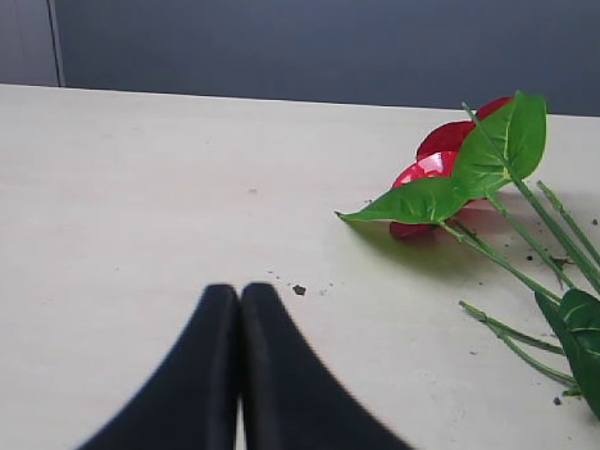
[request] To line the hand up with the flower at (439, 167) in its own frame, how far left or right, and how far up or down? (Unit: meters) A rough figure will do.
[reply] 0.15 to the right, 0.10 down
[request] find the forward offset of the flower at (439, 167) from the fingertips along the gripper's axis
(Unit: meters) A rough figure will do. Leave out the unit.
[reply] 0.34
